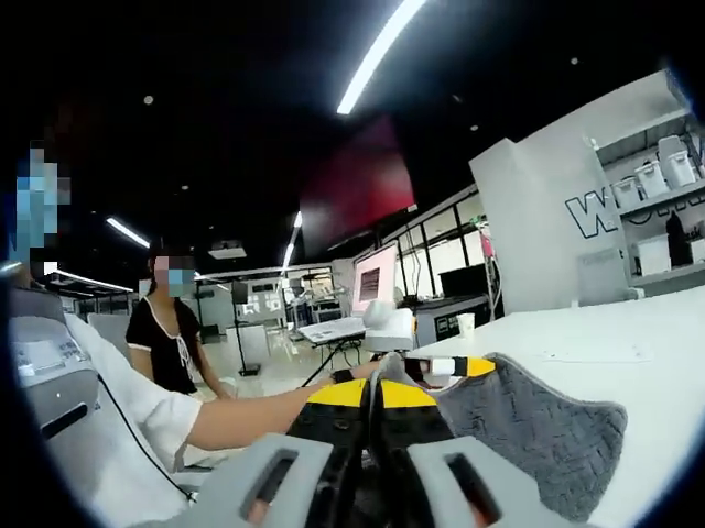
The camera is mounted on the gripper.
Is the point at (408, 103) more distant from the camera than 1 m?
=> yes
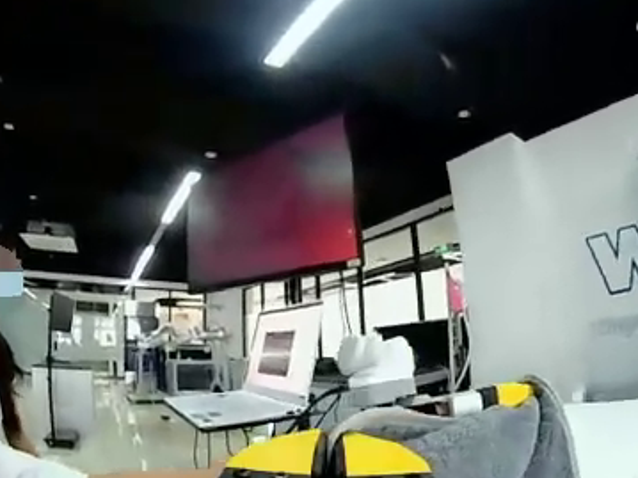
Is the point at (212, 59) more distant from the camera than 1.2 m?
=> yes
